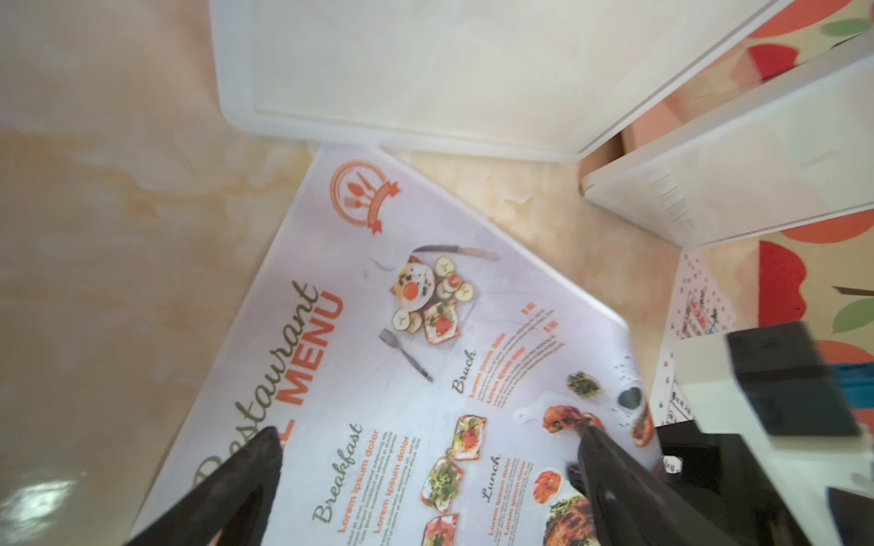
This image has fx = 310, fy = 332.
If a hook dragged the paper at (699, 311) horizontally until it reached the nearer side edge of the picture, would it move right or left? right
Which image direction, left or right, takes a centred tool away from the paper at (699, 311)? left
